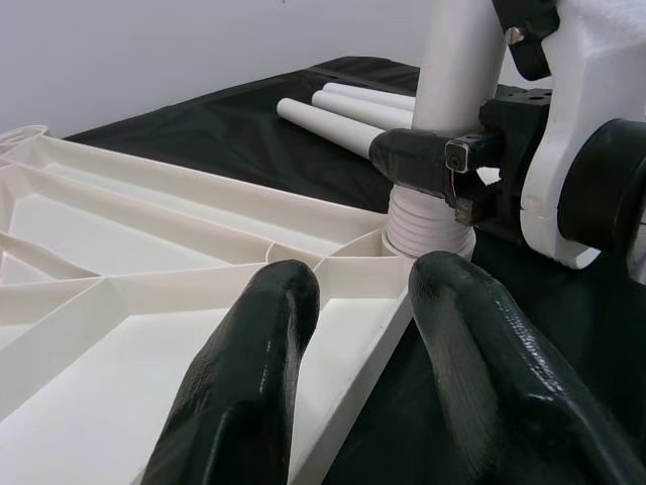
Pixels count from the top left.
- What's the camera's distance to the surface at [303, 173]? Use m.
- 0.36 m.
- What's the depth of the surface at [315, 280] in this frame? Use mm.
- 96 mm.
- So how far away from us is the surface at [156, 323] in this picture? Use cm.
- 21 cm.
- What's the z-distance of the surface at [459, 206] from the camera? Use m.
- 0.17 m.
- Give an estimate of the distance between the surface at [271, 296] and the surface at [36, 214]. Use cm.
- 33 cm.
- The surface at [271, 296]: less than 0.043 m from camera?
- No.
